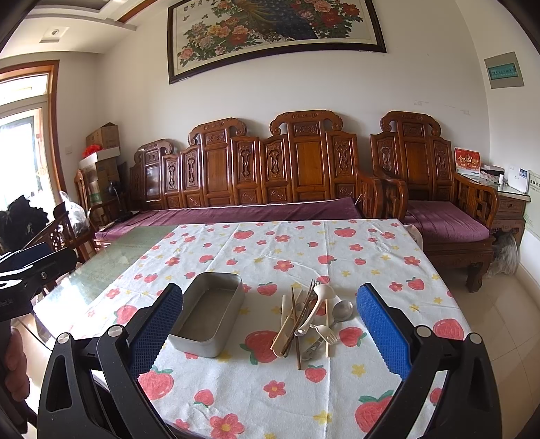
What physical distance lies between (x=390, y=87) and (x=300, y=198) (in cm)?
113.2

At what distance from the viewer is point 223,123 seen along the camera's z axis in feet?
5.034

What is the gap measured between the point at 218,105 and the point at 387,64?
1.381 meters

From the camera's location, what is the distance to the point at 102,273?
63.3cm

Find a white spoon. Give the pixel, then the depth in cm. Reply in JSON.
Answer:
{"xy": [318, 303], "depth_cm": 42.0}

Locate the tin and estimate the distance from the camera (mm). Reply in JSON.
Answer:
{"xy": [211, 314], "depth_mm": 445}

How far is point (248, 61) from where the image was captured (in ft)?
4.401

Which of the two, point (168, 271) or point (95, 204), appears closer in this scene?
point (168, 271)

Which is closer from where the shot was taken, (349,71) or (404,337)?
(404,337)

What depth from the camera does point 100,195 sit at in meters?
1.578

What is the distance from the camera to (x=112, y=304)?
0.474 m

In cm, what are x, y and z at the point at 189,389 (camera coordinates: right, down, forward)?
(-13.9, 29.0, 26.3)

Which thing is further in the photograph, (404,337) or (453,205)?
(453,205)

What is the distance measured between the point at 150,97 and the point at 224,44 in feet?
2.883

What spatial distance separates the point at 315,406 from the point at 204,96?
1.928m

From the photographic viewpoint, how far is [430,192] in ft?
4.069

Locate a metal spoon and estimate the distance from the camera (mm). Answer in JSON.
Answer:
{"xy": [341, 311], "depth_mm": 393}

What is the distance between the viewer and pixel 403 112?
3.919ft

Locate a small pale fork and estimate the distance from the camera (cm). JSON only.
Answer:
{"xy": [324, 332], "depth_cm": 34.7}

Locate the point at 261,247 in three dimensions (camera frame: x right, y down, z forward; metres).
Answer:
(-0.027, 0.095, 0.717)

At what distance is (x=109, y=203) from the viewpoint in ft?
5.225
